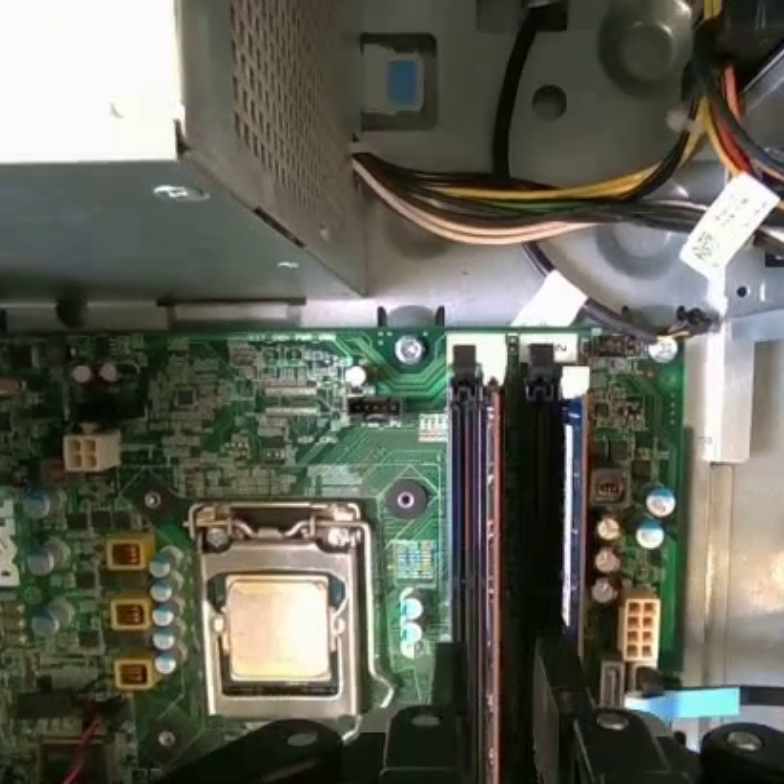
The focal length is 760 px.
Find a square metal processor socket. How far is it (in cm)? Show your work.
Location: (277, 630)
Endpoints: (279, 575), (279, 681)
Size in pixels = 681 - 575 = 106 px
Real size ≈ 3.3 cm
Distance = focal length · real size / size in pixels = 760 · 3.3 / 106 = 23.7 cm
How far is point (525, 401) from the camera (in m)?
0.20
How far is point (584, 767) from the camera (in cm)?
10.4
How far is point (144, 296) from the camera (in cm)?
21.2
